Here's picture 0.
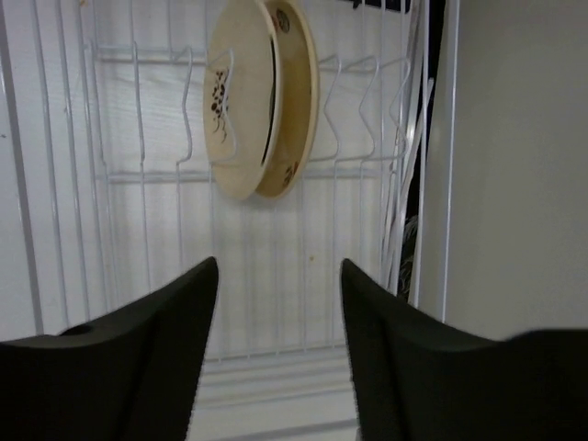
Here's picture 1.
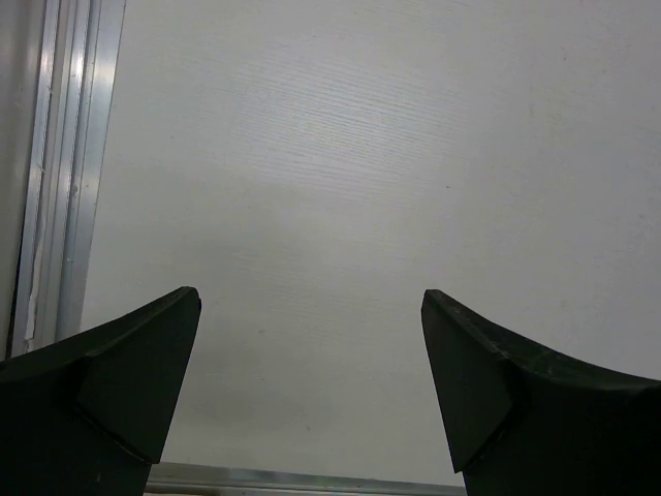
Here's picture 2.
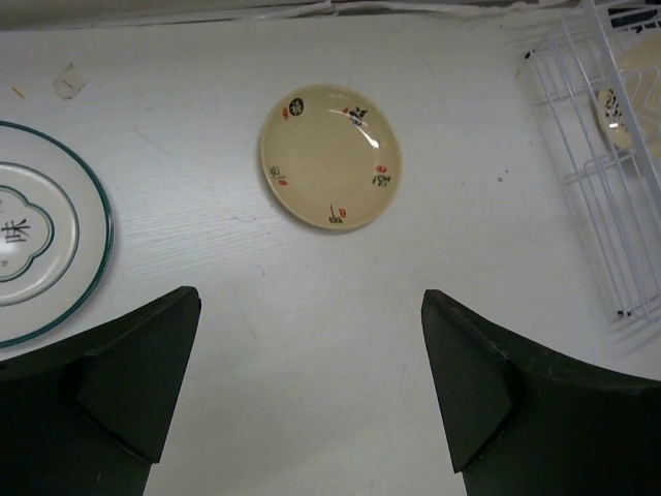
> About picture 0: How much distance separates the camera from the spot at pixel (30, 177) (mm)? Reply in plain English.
About 326mm from the camera.
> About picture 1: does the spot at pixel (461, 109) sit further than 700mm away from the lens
no
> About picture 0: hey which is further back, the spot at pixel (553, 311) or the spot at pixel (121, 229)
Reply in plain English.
The spot at pixel (121, 229) is the farther one.
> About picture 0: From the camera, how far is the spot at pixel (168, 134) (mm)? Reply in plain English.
The camera is 344mm from the spot at pixel (168, 134).
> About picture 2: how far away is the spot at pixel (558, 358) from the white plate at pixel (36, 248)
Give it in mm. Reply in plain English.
Straight line: 380mm.
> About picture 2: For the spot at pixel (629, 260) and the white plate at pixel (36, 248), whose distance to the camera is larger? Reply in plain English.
The spot at pixel (629, 260) is further away.
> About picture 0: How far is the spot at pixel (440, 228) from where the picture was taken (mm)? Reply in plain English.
Estimated at 400mm.
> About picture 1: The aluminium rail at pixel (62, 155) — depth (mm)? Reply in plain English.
It's about 335mm away.
